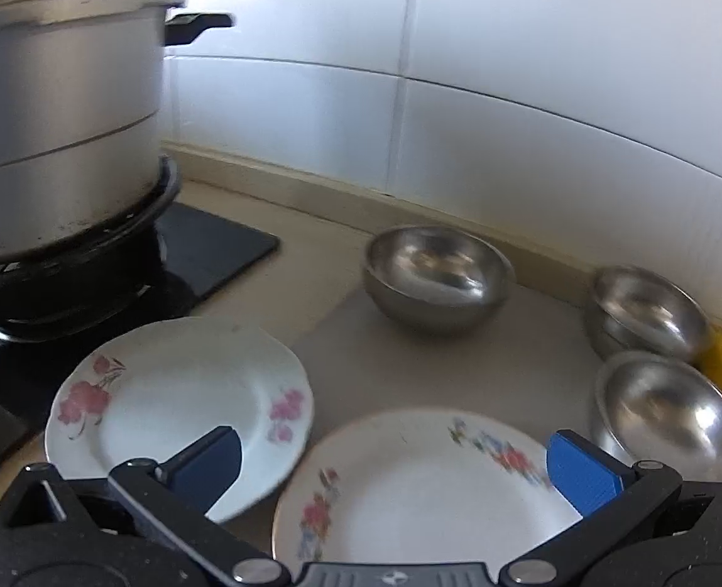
I'm checking: the big steel pot at 32,114 further than 0.39 m from the camera? (yes/no)
no

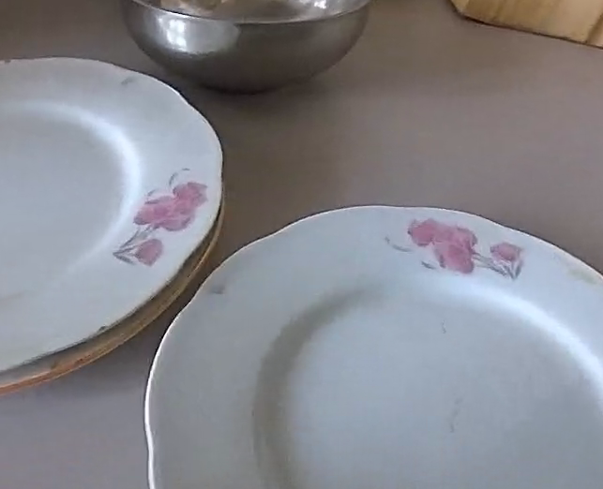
I'm checking: point 304,92 further than 0.4 m from the camera? (yes/no)
no

